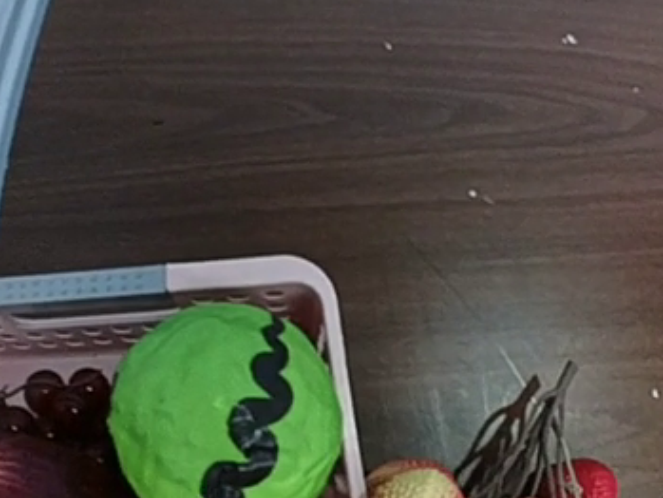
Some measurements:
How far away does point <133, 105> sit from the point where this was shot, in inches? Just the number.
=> 14.4
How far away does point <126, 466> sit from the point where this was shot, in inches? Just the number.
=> 7.5
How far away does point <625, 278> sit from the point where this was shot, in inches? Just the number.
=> 13.1
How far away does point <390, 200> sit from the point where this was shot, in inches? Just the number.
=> 13.7
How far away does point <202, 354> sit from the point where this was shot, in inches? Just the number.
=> 7.5
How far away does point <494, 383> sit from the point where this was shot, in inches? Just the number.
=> 12.4
